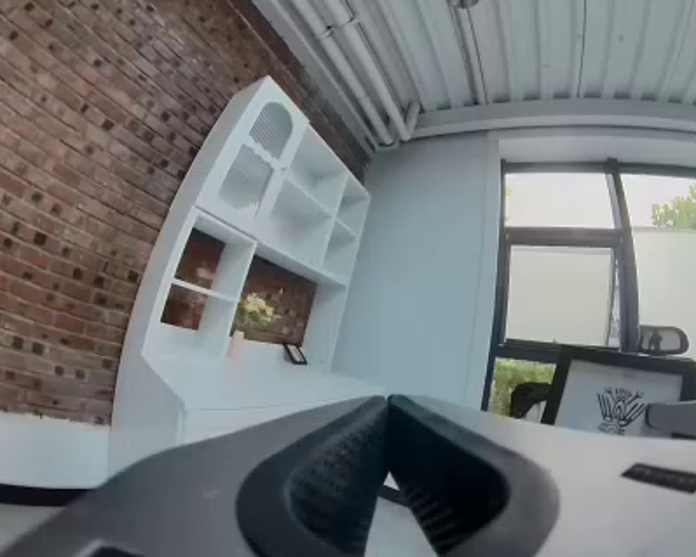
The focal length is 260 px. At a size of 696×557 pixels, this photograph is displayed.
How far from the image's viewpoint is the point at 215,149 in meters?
0.882

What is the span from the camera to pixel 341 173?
4.837ft

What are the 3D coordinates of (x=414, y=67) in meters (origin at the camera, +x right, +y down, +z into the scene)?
(0.444, -1.551, 1.541)

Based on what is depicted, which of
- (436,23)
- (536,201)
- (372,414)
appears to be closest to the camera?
(372,414)

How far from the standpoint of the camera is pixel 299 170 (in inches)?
56.78

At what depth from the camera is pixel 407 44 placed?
54.47 inches

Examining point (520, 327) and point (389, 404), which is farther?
point (520, 327)

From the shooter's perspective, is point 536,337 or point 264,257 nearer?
point 264,257

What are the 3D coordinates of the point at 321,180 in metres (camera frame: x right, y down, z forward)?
(-0.168, -0.591, 1.536)

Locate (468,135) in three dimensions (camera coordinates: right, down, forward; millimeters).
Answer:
(941, -1150, 1778)

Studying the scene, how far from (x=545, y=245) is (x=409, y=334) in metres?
1.164

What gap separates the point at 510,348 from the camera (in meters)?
1.470

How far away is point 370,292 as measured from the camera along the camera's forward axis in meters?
1.805

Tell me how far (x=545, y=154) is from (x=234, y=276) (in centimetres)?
226.5

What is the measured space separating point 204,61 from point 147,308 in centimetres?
110.0

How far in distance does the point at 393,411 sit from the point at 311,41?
1864mm

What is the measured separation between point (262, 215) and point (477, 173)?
149.5 cm

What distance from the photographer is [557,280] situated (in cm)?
151.3

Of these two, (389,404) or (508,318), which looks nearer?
(389,404)

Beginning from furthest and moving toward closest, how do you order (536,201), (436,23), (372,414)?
(536,201) > (436,23) > (372,414)

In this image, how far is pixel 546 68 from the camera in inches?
45.59

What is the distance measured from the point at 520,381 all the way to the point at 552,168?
5.465 ft

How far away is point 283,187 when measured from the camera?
1203 millimetres
